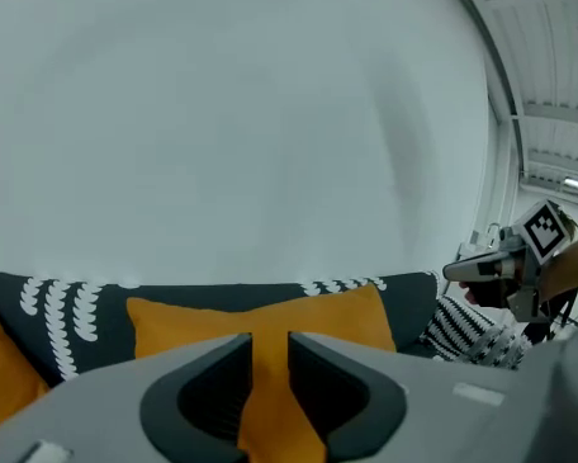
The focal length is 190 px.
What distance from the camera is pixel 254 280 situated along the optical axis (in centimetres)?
41.7

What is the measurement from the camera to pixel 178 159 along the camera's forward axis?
29.8 centimetres

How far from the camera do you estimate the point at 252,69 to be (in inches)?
12.34

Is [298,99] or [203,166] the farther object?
[298,99]

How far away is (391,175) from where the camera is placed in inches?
21.25

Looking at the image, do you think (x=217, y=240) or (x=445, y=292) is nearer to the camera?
(x=217, y=240)

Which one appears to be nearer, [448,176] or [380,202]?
[380,202]

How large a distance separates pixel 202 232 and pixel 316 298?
0.271m

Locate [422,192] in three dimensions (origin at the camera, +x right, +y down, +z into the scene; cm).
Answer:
(50.0, -15.2, 64.1)

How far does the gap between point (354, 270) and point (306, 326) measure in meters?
0.292

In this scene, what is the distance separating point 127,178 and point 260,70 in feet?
1.062

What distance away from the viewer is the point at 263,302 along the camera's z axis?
1.212ft

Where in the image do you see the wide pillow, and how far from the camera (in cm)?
(189, 322), 24.1 cm

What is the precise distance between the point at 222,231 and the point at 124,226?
0.607 ft

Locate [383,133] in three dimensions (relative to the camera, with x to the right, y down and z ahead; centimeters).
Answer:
(26.9, -27.9, 49.2)

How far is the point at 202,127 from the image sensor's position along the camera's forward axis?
303 mm

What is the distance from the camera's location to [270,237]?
412mm

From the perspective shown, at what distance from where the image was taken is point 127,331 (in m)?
0.240
